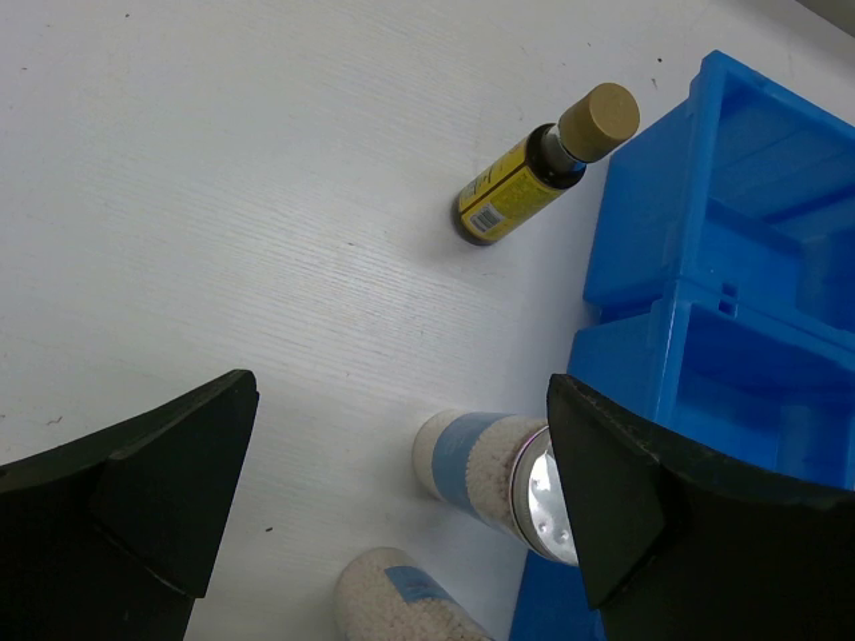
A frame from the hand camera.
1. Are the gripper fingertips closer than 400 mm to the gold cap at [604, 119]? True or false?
true
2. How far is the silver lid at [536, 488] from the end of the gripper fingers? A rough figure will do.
88 mm
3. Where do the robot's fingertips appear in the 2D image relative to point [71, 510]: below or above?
above
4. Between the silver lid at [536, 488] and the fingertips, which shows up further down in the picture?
the silver lid at [536, 488]
